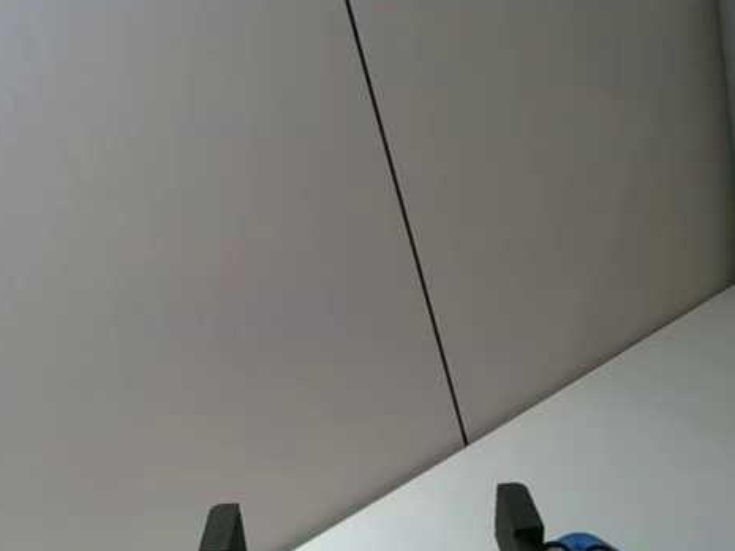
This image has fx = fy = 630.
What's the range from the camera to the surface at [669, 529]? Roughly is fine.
Roughly 43 cm.
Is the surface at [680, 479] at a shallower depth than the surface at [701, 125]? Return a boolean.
true
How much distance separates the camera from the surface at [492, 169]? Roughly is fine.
Its depth is about 58 cm.
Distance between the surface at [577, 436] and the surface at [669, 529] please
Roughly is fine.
Roughly 14 cm.
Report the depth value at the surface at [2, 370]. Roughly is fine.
41 cm, roughly.
